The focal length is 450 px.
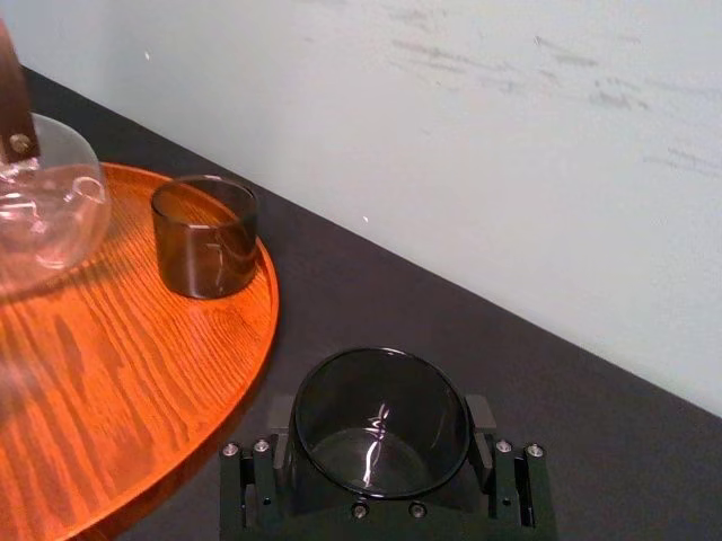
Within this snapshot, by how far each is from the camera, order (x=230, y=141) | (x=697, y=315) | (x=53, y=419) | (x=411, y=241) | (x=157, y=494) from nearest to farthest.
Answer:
(x=157, y=494) < (x=53, y=419) < (x=697, y=315) < (x=411, y=241) < (x=230, y=141)

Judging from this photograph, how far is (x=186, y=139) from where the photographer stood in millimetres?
490

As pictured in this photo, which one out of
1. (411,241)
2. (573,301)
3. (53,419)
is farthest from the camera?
(411,241)

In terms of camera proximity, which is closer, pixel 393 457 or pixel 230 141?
pixel 393 457

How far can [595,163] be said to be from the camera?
28.8cm

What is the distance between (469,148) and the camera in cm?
32.7

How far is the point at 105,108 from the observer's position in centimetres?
53.5

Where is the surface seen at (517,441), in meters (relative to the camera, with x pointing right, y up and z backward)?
(0.090, -0.095, -0.258)

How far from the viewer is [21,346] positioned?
242 millimetres

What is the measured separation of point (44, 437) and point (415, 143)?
0.978ft

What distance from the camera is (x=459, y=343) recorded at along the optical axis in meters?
0.316

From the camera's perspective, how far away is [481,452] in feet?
0.509

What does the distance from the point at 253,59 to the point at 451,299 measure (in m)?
0.276

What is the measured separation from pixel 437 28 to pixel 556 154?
0.120 metres

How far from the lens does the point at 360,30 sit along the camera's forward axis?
334 millimetres

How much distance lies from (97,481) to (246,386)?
7.6 centimetres

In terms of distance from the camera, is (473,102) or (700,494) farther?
(473,102)

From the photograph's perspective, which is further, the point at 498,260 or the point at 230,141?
the point at 230,141

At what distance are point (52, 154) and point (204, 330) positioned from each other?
13.3 cm

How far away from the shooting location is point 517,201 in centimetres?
32.5

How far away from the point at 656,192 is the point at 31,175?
0.367 m

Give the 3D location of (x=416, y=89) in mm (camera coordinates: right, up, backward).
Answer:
(40, 141, -330)

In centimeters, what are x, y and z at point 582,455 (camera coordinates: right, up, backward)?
(12.9, -10.4, -25.8)
